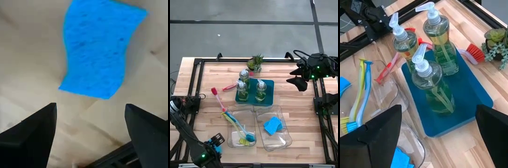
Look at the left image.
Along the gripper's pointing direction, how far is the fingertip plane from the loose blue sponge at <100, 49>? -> 0.063 metres in the pointing direction.
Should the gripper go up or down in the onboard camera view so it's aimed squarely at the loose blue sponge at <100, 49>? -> I'd say up.
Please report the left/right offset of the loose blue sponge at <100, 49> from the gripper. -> 0.011 metres right, approximately.
